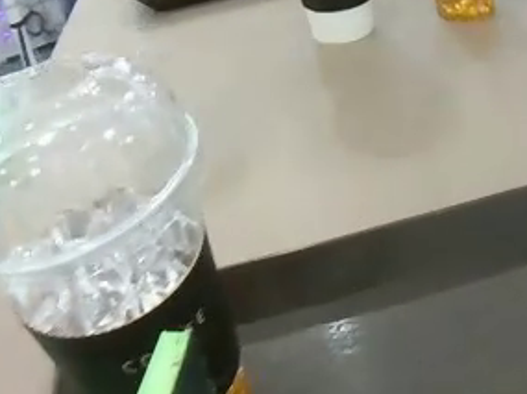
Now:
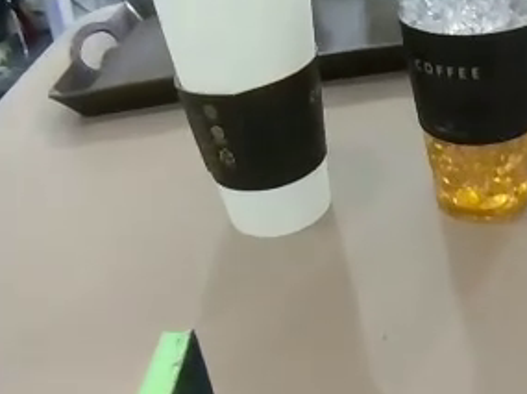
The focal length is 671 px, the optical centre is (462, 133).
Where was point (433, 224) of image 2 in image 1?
[438, 26]
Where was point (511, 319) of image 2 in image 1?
[497, 55]
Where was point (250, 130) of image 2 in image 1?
out of view
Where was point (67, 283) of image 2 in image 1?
[213, 87]
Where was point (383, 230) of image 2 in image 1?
[411, 32]
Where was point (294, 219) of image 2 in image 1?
[357, 31]
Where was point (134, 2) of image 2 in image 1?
out of view
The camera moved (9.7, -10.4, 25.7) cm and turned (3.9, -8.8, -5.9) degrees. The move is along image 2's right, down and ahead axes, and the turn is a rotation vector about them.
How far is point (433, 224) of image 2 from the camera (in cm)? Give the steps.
In image 1: (438, 26)
Lens distortion: small
Corrected for the turn = (438, 26) rotated by (-3.9, 8.8, 5.9) degrees = (550, 75)
Disparity in y = 75 − 224 = -149 px
Pixels from centre = 75 − 133 = -58 px
Depth = (focal length × move down − pixels from centre × move ahead) / disparity = (671 × (-10.4) − (-58) × 25.7) / (-149) = (-6978.4 − (-1490.6)) / (-149) = -5487.8 / (-149) = 36.8 cm
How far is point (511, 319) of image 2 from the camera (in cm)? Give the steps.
In image 1: (497, 55)
Lens distortion: small
Corrected for the turn = (497, 55) rotated by (-3.9, 8.8, 5.9) degrees = (607, 109)
Disparity in y = 109 − 319 = -210 px
Pixels from centre = 109 − 133 = -24 px
Depth = (focal length × move down − pixels from centre × move ahead) / disparity = (671 × (-10.4) − (-24) × 25.7) / (-210) = (-6978.4 − (-616.8)) / (-210) = -6361.6 / (-210) = 30.3 cm
